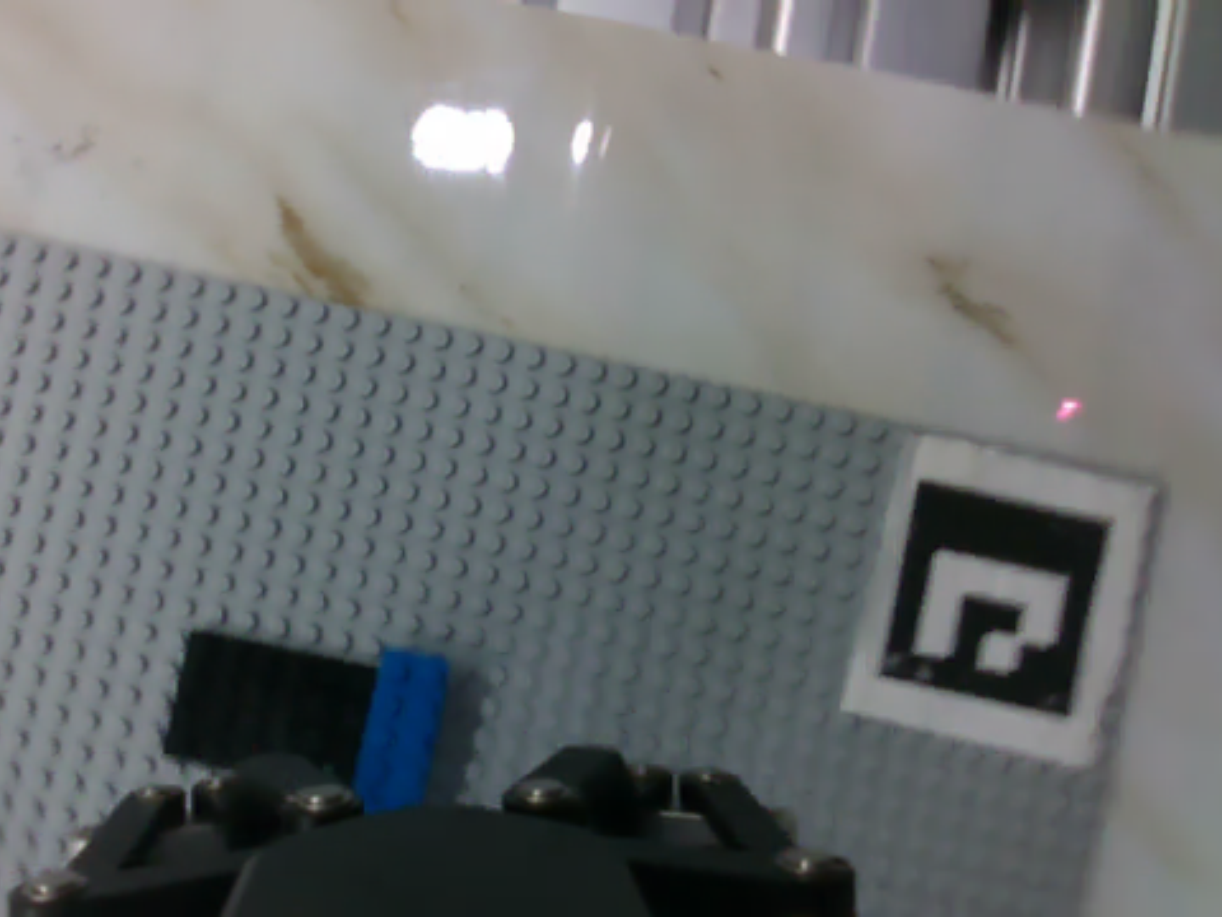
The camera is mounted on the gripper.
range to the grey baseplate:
287 mm
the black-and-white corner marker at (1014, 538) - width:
64 mm
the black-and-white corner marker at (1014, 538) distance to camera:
288 mm
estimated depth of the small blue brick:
271 mm
